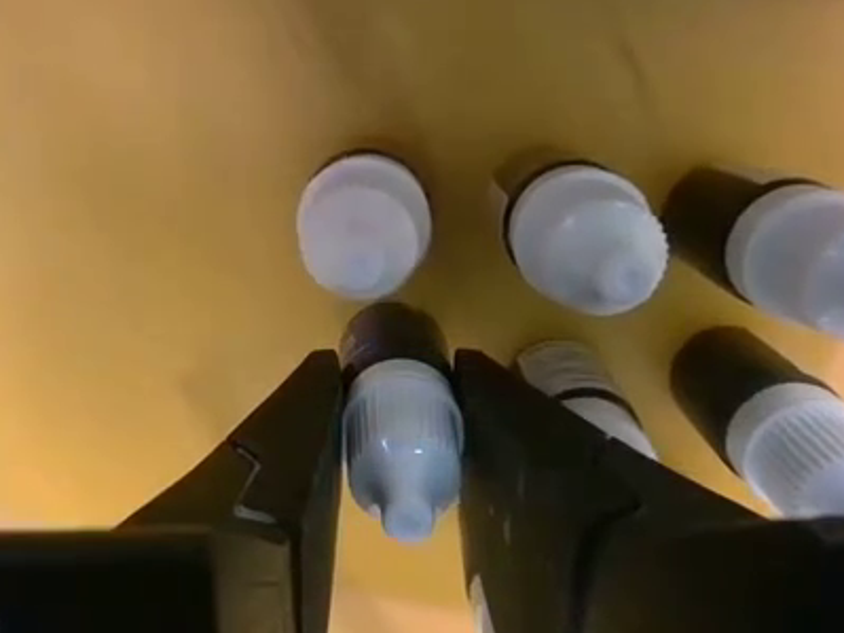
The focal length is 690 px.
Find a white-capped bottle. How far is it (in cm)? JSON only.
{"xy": [785, 240], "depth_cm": 8.3}
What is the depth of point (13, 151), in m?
0.126
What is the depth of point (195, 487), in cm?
6.5
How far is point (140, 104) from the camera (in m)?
0.121
